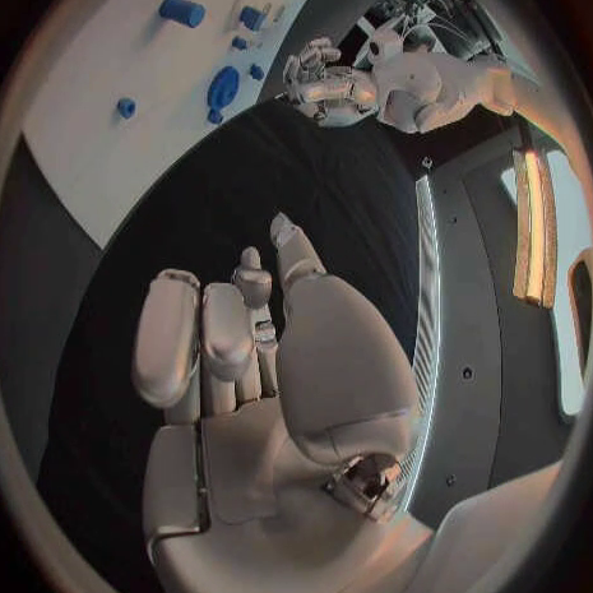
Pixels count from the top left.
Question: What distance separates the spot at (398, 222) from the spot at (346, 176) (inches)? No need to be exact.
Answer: 28 inches

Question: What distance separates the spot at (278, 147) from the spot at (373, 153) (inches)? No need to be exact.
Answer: 45 inches

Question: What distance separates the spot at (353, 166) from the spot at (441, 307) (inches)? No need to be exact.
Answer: 49 inches

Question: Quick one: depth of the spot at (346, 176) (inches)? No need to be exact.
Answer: 39 inches

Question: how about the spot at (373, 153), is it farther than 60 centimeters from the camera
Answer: Yes

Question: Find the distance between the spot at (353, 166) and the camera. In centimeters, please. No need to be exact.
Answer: 107 centimeters

